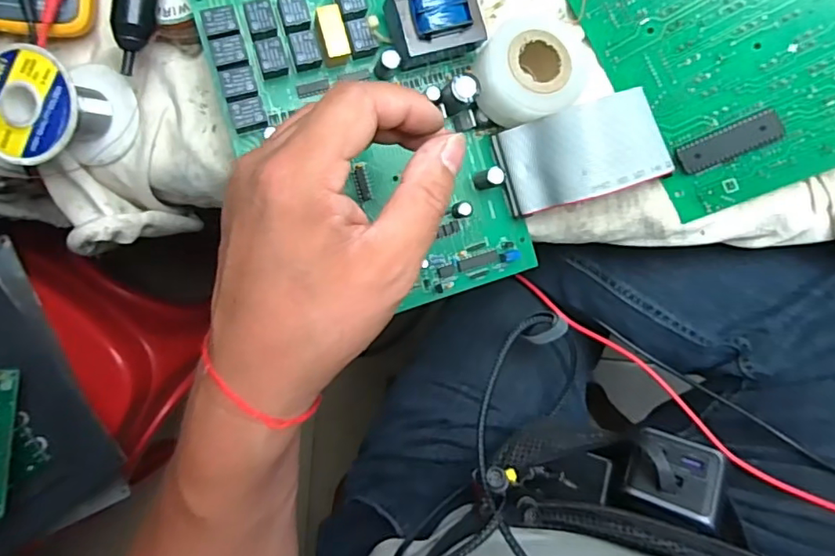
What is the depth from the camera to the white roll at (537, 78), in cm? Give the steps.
Edges: (472, 71), (586, 71)
Actual size across the line of sight ≈ 6.7 cm
Apparent size = 586 - 472 = 114 px
Focal length ≈ 550 px
Distance from the camera = focal length × actual size / apparent size = 550 × 6.7 / 114 = 32.3 cm
